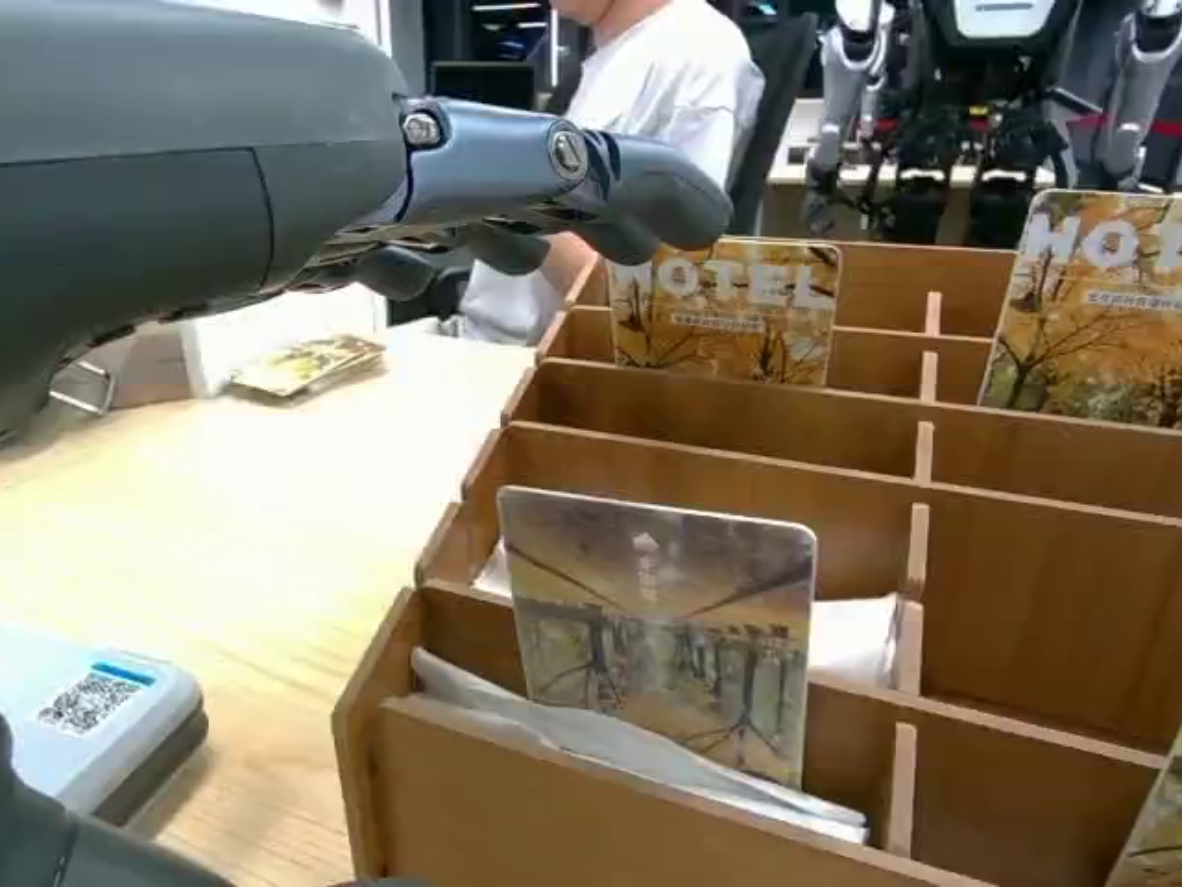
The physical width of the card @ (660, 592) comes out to 5.2 centimetres.
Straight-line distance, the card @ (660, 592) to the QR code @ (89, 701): 16.8 centimetres.
